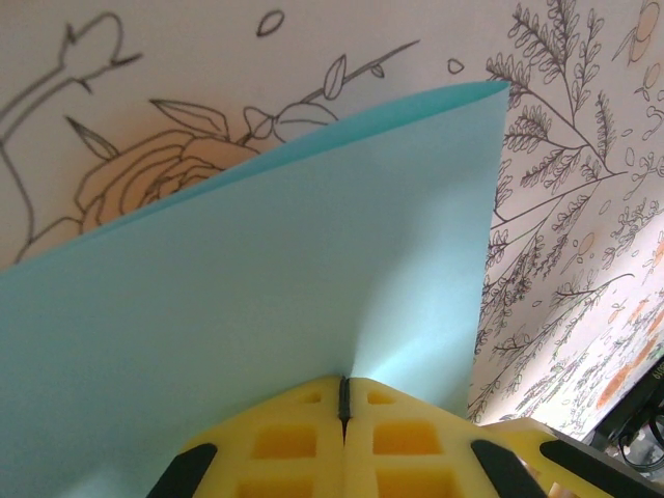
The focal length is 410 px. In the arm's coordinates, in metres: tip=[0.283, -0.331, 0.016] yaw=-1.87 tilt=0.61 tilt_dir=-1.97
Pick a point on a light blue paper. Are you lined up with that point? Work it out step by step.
Light blue paper: at (326, 258)
Where the gripper would land if lowered vertically: (340, 394)
Offset right in the image ≈ -0.005 m
Offset up in the image ≈ 0.038 m
Image right, in the arm's axes = (cos(yaw), sin(yaw)) = (cos(-1.87), sin(-1.87)) = (-0.295, -0.956)
Image up, in the arm's axes = (-sin(yaw), cos(yaw)) = (0.956, -0.295)
Move = offset right × image right + offset up × image up = -0.005 × (-0.295, -0.956) + 0.038 × (0.956, -0.295) = (0.038, -0.006) m
Goal = tip + move = (0.283, -0.331) + (0.038, -0.006) = (0.321, -0.337) m
Distance to move = √(0.038² + (-0.006)²) = 0.038 m
Lined up (within 0.02 m)? 0.038 ≥ 0.02, so no
